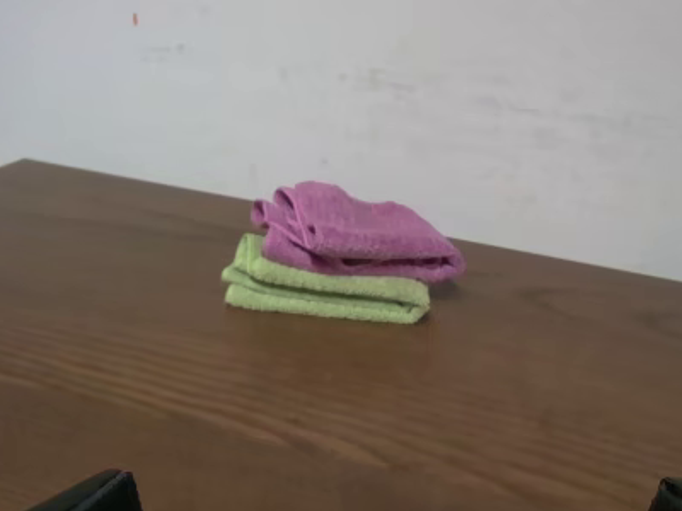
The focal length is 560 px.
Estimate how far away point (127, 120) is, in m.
0.66
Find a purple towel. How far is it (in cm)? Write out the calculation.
Pixel: (338, 235)
Endpoints: (253, 222), (445, 238)
Size in pixels = √((445 - 253)² + (238 - 222)²) = 193 px
Real size ≈ 15.7 cm
Distance = focal length · real size / size in pixels = 560 · 15.7 / 193 = 45.6 cm
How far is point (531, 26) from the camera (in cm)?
54.5
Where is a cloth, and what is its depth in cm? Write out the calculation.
Pixel: (277, 288)
Endpoints: (229, 265), (416, 320)
Size in pixels = √((416 - 229)² + (320 - 265)²) = 195 px
Real size ≈ 15.5 cm
Distance = focal length · real size / size in pixels = 560 · 15.5 / 195 = 44.5 cm
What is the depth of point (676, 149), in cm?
57.0
